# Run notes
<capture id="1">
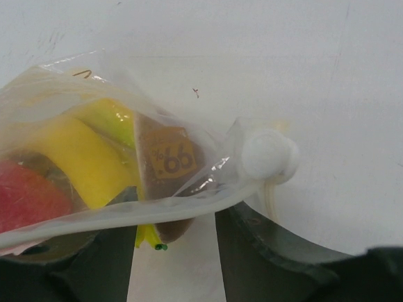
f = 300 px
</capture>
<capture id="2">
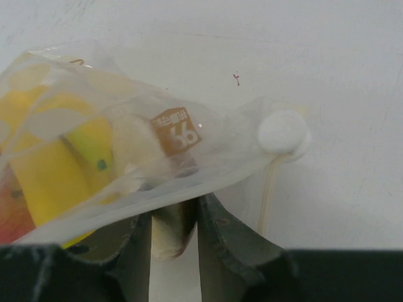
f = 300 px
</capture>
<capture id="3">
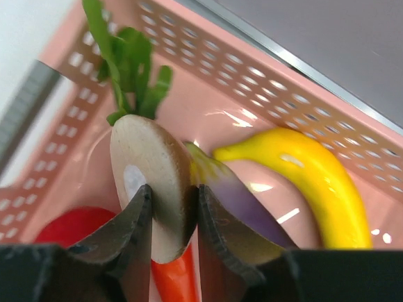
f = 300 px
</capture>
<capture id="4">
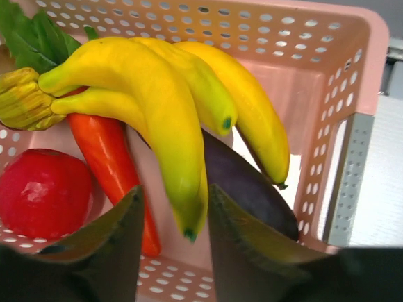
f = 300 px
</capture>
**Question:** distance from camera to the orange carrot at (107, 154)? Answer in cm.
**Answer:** 24.3 cm, roughly.

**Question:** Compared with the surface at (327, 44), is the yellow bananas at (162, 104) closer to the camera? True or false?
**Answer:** True

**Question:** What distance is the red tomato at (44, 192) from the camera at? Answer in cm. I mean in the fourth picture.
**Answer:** The camera is 21.8 cm from the red tomato at (44, 192).

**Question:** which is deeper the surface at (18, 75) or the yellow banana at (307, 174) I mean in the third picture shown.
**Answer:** The more distant is the surface at (18, 75).

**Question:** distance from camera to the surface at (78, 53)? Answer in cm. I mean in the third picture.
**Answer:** Estimated at 17.4 cm.

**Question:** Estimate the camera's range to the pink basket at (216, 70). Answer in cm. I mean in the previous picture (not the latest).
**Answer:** Roughly 20.8 cm from the viewpoint.

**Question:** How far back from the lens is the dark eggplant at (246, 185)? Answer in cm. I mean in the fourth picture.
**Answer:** It's roughly 22.2 cm from the lens.

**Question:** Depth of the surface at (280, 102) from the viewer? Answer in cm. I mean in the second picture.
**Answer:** That's 21.5 cm.

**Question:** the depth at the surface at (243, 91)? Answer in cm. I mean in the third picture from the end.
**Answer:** It's 22.8 cm away.

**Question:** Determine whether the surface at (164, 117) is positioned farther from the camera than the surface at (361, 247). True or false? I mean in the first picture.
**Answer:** True

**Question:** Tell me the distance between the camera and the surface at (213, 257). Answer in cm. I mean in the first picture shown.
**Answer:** I'd say 19.4 cm.

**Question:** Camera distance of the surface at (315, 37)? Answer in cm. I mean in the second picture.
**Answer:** Estimated at 22.9 cm.

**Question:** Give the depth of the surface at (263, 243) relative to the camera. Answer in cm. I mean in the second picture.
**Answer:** About 8.1 cm from the camera.

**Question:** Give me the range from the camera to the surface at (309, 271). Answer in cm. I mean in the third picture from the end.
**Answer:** It's 3.4 cm away.

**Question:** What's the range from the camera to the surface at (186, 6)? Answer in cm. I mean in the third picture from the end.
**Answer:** It's about 28.5 cm away.

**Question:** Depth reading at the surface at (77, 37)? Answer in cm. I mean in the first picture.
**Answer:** I'd estimate 34.9 cm.

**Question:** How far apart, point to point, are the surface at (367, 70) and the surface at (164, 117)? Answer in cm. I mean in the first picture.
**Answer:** ~15.0 cm

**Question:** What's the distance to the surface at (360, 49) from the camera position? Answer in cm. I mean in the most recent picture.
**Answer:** It's roughly 19.8 cm from the lens.

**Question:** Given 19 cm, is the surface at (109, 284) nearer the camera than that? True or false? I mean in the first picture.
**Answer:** True

